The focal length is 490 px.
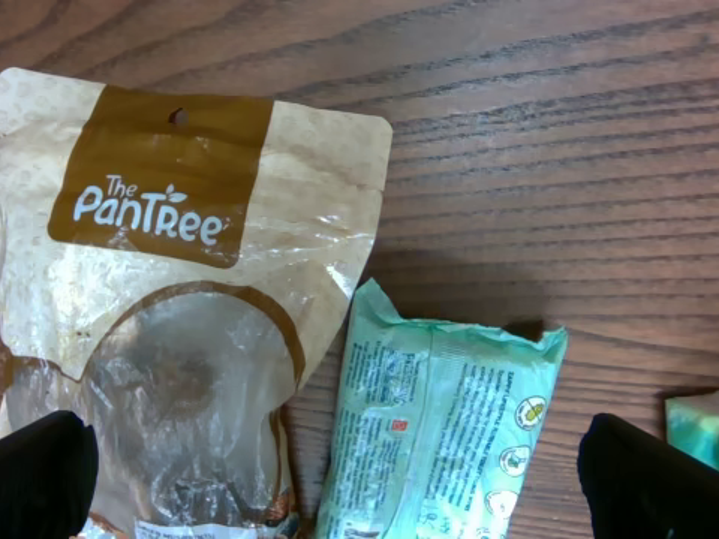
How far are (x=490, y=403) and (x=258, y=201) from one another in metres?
0.105

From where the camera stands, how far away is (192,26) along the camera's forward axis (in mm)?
177

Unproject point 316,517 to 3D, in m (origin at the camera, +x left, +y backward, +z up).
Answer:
(0.019, -0.215, -0.110)

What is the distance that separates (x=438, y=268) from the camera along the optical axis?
190 millimetres

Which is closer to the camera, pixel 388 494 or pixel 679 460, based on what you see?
pixel 679 460

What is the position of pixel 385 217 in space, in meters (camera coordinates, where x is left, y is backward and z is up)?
(-0.010, -0.187, 0.020)

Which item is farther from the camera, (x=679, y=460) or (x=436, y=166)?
(x=436, y=166)

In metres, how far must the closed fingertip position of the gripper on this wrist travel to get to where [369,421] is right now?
0.086

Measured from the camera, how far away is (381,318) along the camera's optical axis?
0.173 metres

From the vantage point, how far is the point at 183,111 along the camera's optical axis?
0.176 metres

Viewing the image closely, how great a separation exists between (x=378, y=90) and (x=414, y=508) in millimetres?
157

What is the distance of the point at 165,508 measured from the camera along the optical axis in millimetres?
179

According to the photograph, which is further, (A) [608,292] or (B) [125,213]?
(A) [608,292]

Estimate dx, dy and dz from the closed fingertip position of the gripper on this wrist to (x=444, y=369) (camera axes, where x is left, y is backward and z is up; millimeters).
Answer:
(-37, -73, 0)

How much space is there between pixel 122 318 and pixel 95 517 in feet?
0.317

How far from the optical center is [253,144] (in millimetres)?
170

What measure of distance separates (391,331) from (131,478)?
0.114 meters

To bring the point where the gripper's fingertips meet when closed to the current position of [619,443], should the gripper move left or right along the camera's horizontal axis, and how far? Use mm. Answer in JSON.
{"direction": "right", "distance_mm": 52}

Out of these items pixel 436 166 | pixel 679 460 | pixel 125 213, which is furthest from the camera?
pixel 436 166

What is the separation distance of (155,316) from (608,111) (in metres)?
0.175

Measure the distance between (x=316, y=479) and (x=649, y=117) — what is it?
0.192 metres

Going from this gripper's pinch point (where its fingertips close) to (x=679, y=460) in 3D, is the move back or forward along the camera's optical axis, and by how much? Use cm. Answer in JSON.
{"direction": "back", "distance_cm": 1.7}

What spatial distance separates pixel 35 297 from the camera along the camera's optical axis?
164 mm

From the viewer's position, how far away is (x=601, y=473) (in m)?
0.090

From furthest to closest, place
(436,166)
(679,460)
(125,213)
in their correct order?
(436,166), (125,213), (679,460)

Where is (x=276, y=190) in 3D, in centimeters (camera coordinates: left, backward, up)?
(2.9, -16.6, 2.7)

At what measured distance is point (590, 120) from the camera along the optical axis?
0.581ft
